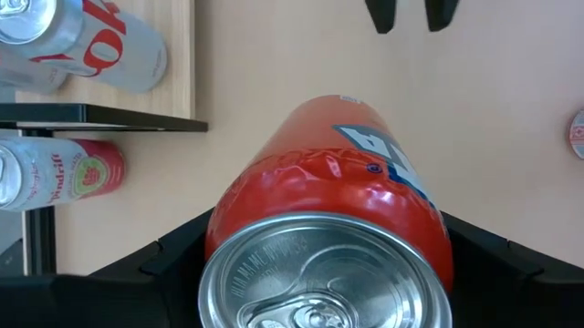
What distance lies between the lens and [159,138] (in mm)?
347

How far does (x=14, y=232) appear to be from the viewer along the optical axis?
35.9cm

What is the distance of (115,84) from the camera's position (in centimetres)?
26.2

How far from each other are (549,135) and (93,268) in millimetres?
550

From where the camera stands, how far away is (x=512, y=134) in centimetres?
31.4

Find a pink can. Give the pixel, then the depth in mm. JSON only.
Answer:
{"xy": [63, 178], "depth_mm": 263}

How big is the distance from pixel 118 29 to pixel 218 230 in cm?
22.1

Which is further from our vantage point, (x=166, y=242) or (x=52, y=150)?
(x=52, y=150)

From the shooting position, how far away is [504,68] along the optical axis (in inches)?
12.23

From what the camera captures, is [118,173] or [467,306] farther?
[118,173]

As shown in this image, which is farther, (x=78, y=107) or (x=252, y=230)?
(x=78, y=107)

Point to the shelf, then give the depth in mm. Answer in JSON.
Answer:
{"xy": [178, 82], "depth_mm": 301}

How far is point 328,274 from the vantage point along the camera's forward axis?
2.52 inches

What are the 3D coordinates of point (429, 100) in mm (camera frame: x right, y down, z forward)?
(146, -72, 320)

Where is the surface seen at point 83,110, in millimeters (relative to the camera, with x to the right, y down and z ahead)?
(-118, -32, 164)

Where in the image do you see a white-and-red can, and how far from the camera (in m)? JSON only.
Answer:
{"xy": [91, 46], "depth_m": 0.203}

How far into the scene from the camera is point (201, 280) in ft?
0.23

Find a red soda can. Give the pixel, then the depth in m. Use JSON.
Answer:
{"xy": [329, 200], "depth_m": 0.062}

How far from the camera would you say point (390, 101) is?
12.73 inches

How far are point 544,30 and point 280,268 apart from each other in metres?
0.39

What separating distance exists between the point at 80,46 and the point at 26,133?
0.23 m
